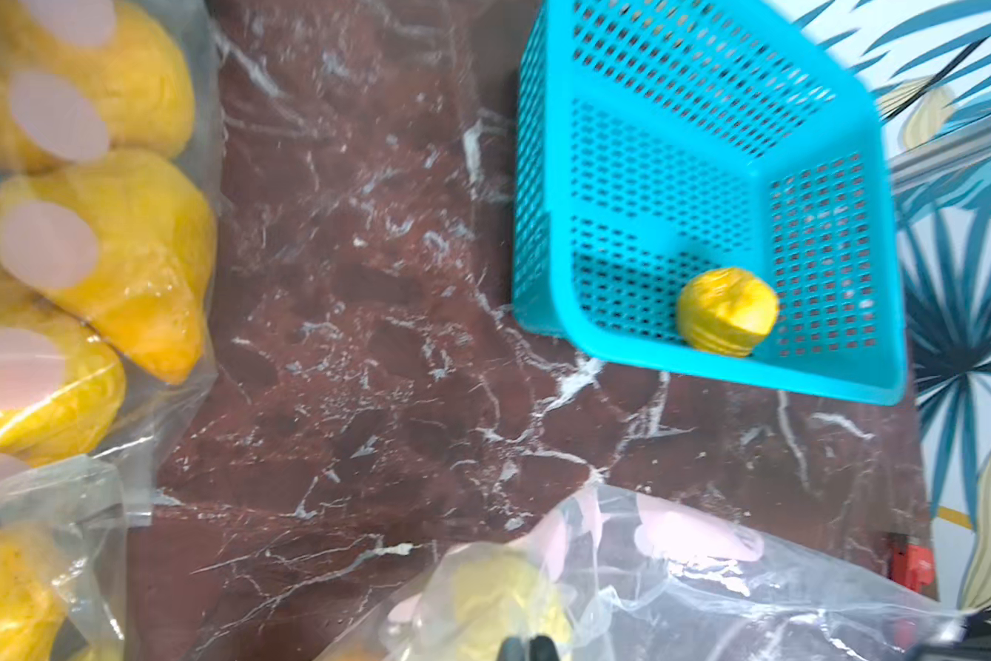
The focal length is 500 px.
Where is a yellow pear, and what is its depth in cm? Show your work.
Position in the image: (105, 232)
Edges: (70, 312), (175, 168)
Apparent size = √((175 - 70)² + (312 - 168)²) = 178 px
Actual size ≈ 6.5 cm
Depth = focal length × actual size / apparent size = 500 × 6.5 / 178 = 18.3 cm
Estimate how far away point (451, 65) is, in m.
0.338
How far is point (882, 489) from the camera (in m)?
0.582
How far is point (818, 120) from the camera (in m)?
0.452
